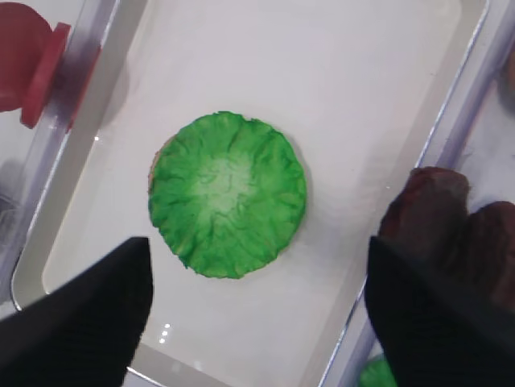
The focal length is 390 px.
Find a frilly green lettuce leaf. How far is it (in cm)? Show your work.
Pixel: (228, 193)
Endpoints: (183, 128), (274, 259)
Size in pixels = √((274 − 183)² + (259 − 128)²) = 160 px
Physical size ≈ 12.0 cm
Distance = focal length × physical size / size in pixels = 390 × 12.0 / 160 = 29.2 cm
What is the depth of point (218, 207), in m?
0.294
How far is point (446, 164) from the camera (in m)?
0.288
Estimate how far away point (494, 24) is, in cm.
27.7
